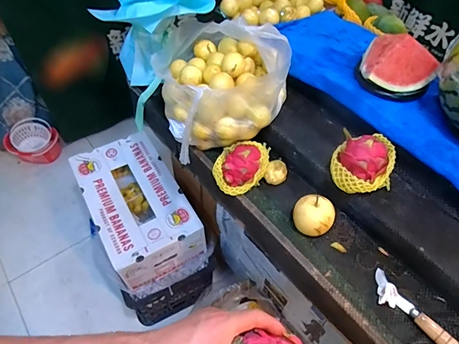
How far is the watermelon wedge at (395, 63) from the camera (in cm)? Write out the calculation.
Edges: (360, 64), (440, 64)
True span ≈ 16.2 cm
Span in the image = 440 - 360 = 80 px
Focal length ≈ 350 px
Depth = focal length * true span / span in the image = 350 * 16.2 / 80 = 70.9 cm
